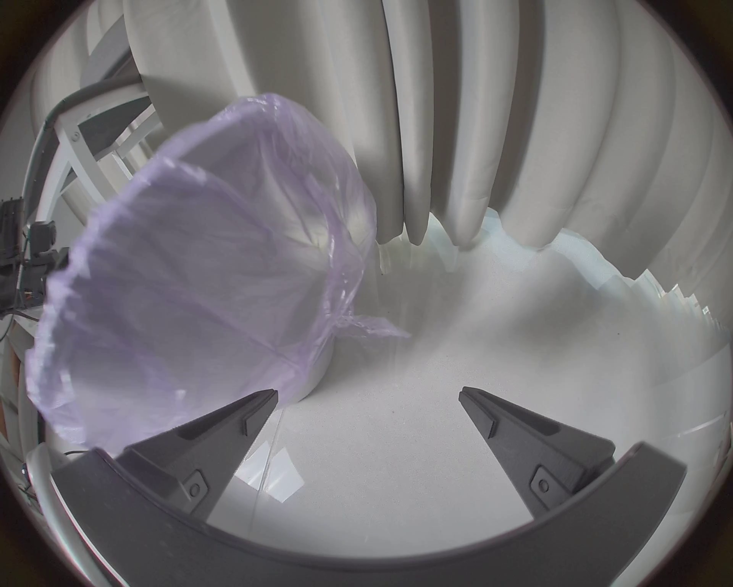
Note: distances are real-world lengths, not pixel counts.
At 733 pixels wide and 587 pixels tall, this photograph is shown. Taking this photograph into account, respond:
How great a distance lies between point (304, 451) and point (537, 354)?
0.312 metres

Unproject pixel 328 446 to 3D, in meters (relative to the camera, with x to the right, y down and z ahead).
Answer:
(-0.042, 0.170, 0.185)

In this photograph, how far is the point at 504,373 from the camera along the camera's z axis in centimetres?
19.9

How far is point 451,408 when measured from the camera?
0.191 m

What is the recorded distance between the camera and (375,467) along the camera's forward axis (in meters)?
0.167

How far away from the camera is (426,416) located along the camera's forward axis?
0.192 meters

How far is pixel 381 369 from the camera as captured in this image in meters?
0.231

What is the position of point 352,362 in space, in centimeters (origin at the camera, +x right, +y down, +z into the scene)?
(-1.7, 8.5, 24.2)

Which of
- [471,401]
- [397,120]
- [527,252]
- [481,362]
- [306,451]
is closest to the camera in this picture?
[471,401]

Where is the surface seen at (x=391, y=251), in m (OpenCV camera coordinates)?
(0.045, -0.076, 0.337)

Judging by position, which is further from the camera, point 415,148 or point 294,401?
point 294,401

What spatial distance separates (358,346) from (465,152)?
25.7cm

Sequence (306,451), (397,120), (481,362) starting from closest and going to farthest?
(397,120) → (306,451) → (481,362)

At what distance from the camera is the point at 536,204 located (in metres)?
0.202

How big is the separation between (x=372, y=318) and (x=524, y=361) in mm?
211

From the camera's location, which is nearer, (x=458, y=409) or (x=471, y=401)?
(x=471, y=401)

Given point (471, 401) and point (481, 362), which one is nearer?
point (471, 401)

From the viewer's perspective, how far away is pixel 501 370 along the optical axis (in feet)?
0.662

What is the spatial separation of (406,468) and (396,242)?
1.086ft

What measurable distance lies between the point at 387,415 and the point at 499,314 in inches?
7.83

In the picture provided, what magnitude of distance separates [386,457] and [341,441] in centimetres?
5.2

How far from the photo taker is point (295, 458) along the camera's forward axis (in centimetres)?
17.9

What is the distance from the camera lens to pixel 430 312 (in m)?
0.262
